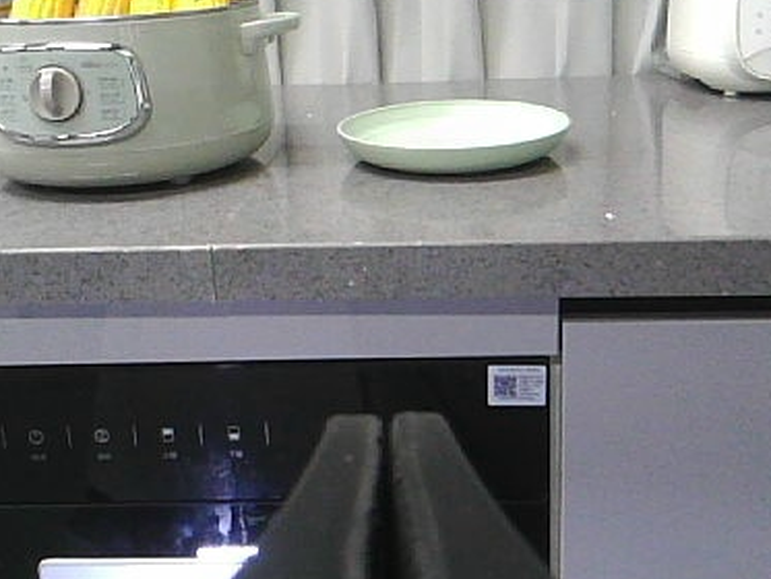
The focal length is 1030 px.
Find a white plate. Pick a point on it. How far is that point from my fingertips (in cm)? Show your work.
Where the fingertips would meet: at (389, 490), depth ≈ 12.0 cm
White plate: at (455, 123), depth ≈ 99.6 cm
Ahead = object depth − fingertip depth = 99.6 − 12.0 = 87.6 cm
Right of the fingertips ≈ 6.5 cm
Down from the fingertips ≈ -13.9 cm
Straight-line distance = √(ahead² + right² + down²) = √(87.6² + 6.5² + (-13.9)²) = 88.9 cm
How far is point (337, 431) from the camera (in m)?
0.11
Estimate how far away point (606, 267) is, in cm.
68.8
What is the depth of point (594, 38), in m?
1.28
